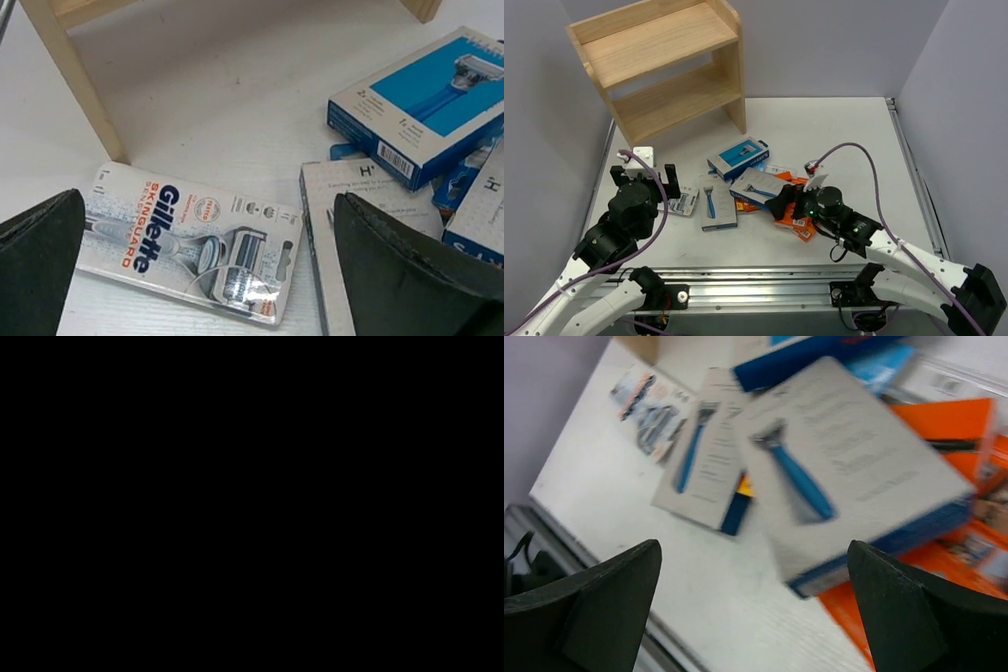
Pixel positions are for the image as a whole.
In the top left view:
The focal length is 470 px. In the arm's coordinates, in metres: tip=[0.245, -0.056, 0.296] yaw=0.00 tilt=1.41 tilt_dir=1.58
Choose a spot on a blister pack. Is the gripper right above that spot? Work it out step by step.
Blister pack: at (193, 242)
Going straight down, the gripper lands at: (235, 333)
Error right in the picture ≈ -0.037 m
Error up in the picture ≈ 0.073 m
Picture right, in the arm's axes = (cos(yaw), sin(yaw)) = (cos(0.00), sin(0.00)) = (1.000, 0.000)
Picture up, in the arm's axes = (-sin(yaw), cos(yaw)) = (0.000, 1.000)
Move = error right × picture right + error up × picture up = -0.037 × (1.000, 0.000) + 0.073 × (0.000, 1.000) = (-0.037, 0.073) m
Goal = tip + move = (0.245, -0.056) + (-0.037, 0.073) = (0.208, 0.017) m
Distance to move = √((-0.037)² + 0.073²) = 0.082 m
Lined up (within 0.02 m)? 0.082 ≥ 0.02, so no
